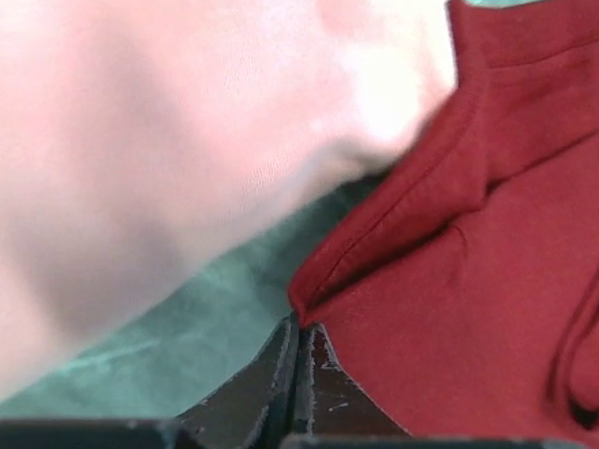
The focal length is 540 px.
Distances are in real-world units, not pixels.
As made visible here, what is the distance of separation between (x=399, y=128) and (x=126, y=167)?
0.238 ft

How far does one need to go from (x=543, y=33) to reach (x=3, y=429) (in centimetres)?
20.5

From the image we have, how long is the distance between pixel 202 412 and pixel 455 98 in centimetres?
11.8

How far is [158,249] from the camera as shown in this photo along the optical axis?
0.134 meters

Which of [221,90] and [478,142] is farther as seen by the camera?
[478,142]

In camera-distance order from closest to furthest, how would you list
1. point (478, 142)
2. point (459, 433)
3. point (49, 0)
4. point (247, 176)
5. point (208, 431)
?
point (208, 431), point (49, 0), point (247, 176), point (478, 142), point (459, 433)

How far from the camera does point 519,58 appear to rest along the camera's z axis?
7.37 inches

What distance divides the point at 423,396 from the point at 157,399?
0.349 feet

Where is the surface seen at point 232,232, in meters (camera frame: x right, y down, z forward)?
(-0.017, 0.002, 0.141)

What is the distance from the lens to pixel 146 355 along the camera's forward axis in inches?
6.43

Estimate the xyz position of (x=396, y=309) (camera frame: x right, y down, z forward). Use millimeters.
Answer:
(35, 31, 192)

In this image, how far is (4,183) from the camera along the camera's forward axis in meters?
0.117

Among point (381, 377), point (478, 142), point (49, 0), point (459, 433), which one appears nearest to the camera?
point (49, 0)

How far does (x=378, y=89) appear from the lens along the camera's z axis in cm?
14.3

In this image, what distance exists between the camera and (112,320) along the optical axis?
0.139 m

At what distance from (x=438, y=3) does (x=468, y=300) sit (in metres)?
0.112

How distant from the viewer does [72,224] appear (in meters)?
0.125

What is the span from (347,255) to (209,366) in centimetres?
5.8

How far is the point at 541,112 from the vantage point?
20.0cm

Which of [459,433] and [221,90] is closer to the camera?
[221,90]

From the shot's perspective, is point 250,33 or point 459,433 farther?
point 459,433

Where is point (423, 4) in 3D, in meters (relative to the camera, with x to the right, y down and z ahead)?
(0.033, -0.058, 0.144)

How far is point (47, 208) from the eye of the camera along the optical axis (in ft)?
0.399
